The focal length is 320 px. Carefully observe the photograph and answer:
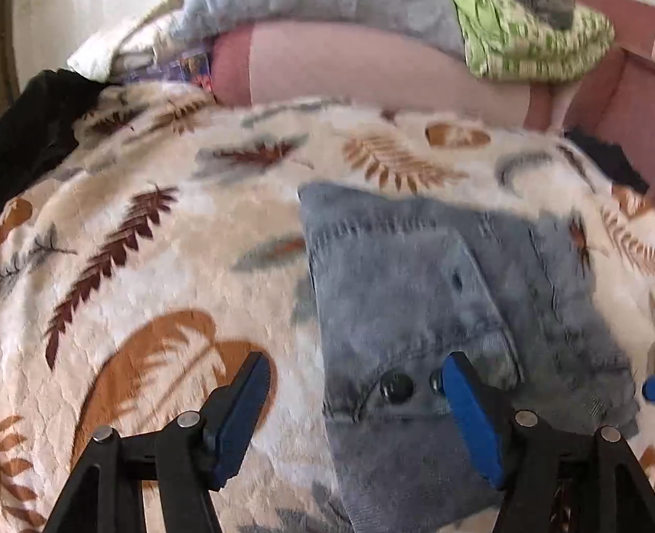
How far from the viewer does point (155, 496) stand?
4.39 inches

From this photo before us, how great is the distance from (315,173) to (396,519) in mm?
321

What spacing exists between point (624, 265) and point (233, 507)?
45.0 centimetres

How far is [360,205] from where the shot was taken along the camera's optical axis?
19.6 cm

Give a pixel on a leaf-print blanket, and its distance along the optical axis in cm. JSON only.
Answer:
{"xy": [140, 241], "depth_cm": 24.7}

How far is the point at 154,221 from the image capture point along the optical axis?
0.267 metres

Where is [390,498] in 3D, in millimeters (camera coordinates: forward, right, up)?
(98, 23, -92)

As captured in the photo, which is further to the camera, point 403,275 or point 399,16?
point 399,16

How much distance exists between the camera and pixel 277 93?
0.543m

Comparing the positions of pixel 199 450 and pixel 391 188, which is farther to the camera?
pixel 391 188

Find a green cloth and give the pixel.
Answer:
(524, 26)

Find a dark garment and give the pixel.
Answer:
(7, 149)

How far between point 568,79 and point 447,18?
0.327 m

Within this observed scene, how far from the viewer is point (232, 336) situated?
18.8 centimetres

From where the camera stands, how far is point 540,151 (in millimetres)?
456

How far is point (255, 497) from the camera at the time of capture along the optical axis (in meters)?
0.120

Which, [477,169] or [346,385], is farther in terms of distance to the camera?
[477,169]

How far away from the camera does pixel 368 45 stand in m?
0.497

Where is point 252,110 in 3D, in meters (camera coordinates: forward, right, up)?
(0.497, -0.137, 0.274)

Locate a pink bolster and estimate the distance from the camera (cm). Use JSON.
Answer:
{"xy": [356, 67], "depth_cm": 51.9}

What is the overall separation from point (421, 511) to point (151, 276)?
0.767ft
